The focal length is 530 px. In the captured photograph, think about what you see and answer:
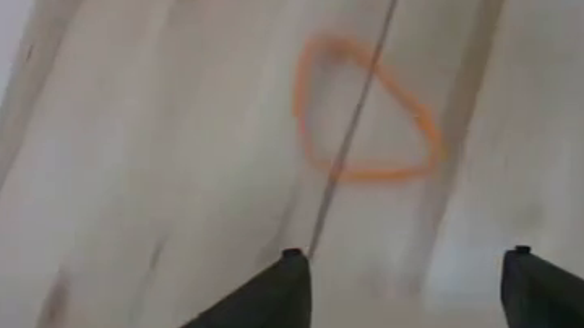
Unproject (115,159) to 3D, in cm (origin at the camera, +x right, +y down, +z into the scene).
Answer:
(-6.6, -0.1, 21.0)

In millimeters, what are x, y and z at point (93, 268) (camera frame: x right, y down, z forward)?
(-72, 39, 202)

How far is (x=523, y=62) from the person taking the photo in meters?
0.21

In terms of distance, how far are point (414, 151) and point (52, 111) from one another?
0.462 ft

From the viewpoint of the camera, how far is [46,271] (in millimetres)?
203

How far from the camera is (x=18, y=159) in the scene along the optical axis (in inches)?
8.35

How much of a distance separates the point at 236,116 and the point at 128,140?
0.136ft

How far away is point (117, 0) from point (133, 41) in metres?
0.02

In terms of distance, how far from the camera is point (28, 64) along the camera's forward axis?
0.722 feet

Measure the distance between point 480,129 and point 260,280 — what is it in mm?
146

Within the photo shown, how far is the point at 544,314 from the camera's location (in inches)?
3.15

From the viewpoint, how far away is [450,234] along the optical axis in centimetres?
19.7

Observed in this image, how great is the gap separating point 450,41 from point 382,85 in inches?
1.38

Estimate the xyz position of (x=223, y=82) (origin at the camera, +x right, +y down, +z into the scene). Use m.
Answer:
(-0.026, -0.032, 0.215)

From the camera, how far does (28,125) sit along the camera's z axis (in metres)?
0.21

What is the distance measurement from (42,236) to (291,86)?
0.11 meters

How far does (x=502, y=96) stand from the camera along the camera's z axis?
0.21 metres

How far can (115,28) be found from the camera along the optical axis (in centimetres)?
22.2
